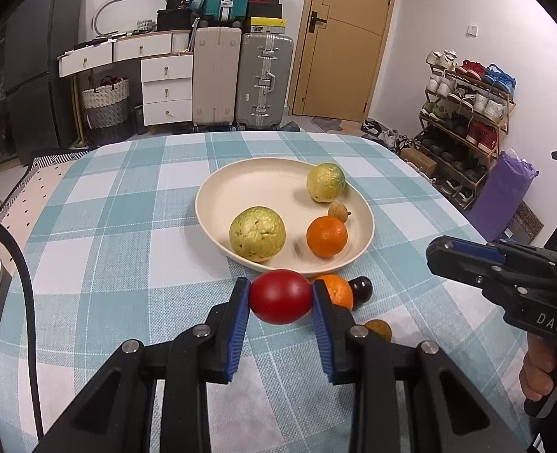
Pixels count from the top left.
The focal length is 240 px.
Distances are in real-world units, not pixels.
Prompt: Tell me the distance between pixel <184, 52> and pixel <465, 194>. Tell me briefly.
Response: Straight-line distance, pixel <184, 52> to pixel <465, 194>: 7.9 ft.

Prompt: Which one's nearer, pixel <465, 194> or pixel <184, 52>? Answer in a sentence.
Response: In the comparison between pixel <465, 194> and pixel <184, 52>, the closer to the camera is pixel <184, 52>.

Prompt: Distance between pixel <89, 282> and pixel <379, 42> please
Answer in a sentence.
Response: distance from pixel <89, 282> to pixel <379, 42> is roughly 9.8 ft

